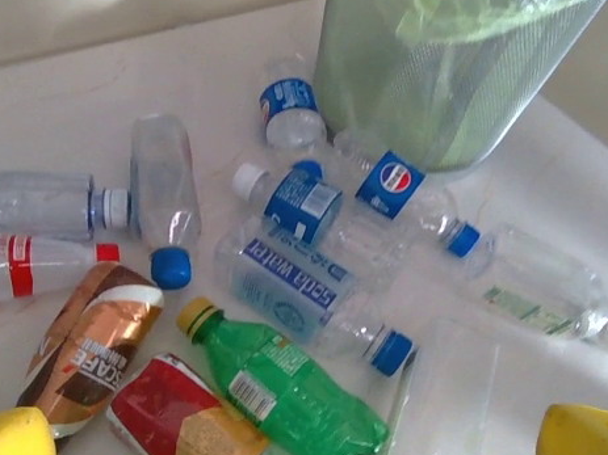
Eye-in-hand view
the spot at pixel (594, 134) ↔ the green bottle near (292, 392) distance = 0.55 m.
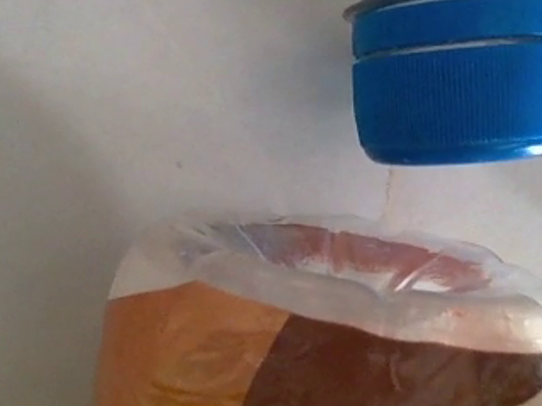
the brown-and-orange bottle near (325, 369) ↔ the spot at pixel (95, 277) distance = 0.05 m.
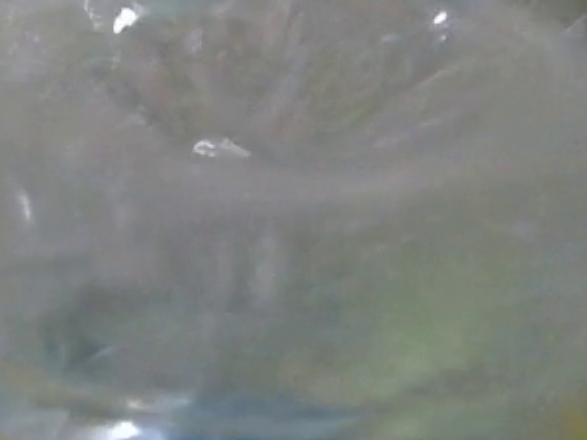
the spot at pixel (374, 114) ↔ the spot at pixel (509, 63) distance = 0.05 m.
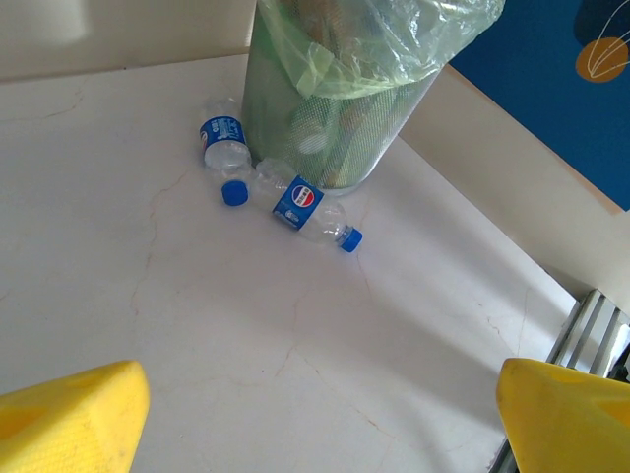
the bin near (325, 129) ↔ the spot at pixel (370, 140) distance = 0.06 m.
